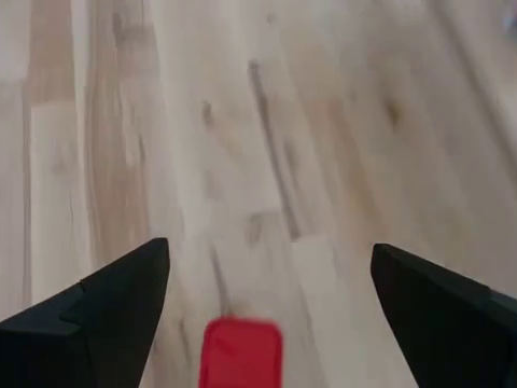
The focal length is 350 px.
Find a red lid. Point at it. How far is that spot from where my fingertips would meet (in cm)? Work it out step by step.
Where the fingertips would meet: pixel (273, 256), depth ≈ 10.9 cm
Red lid: pixel (243, 344), depth ≈ 20.3 cm
Ahead = object depth - fingertip depth = 20.3 - 10.9 = 9.4 cm
Right of the fingertips ≈ -0.8 cm
Down from the fingertips ≈ 6.7 cm
Total distance = √(ahead² + right² + down²) = √(9.4² + (-0.8)² + 6.7²) = 11.6 cm
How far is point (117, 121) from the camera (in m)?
0.343
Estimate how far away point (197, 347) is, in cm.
27.7
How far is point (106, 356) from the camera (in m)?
0.067
